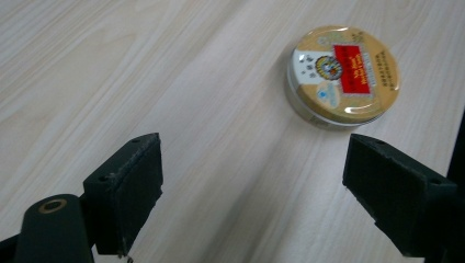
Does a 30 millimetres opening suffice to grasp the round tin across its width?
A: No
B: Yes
A
